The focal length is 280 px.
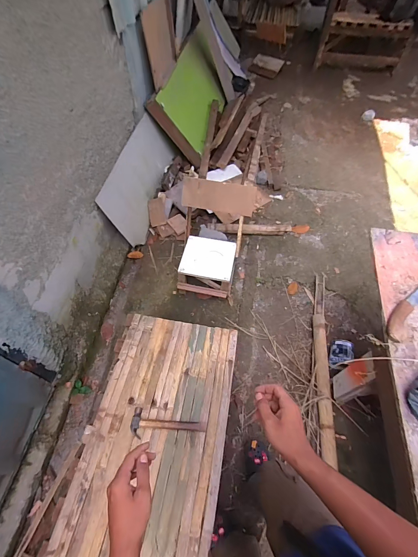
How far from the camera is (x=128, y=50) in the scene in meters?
1.66

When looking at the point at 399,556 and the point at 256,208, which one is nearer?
the point at 399,556

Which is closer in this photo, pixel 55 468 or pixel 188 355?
pixel 188 355

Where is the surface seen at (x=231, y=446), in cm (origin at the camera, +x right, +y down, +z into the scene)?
(10.3, 77.5, 124.5)

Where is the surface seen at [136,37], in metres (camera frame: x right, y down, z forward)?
(-0.425, -1.406, 1.655)

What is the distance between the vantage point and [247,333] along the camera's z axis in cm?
153.8

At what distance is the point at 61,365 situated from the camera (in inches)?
52.23

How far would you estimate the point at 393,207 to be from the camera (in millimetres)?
2155

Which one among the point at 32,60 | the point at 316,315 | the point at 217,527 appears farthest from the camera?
the point at 316,315

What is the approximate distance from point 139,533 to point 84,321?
1.25m

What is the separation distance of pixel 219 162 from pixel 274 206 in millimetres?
545

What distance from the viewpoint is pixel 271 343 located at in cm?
151.5

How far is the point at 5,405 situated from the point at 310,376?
4.412 ft

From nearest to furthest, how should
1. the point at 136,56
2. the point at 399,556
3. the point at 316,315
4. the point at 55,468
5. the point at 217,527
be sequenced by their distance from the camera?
the point at 399,556 < the point at 217,527 < the point at 55,468 < the point at 316,315 < the point at 136,56

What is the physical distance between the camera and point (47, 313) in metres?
1.20

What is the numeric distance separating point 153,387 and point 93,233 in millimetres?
938

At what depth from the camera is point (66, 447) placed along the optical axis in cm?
123.4

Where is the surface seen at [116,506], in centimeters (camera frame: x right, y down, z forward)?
(-14.0, 34.7, 40.2)

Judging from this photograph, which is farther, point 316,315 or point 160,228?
point 160,228

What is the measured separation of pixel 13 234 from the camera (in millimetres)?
973

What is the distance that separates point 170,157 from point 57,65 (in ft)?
3.83

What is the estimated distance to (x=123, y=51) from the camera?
157.7 centimetres

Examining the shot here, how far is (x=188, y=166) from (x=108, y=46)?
0.90m
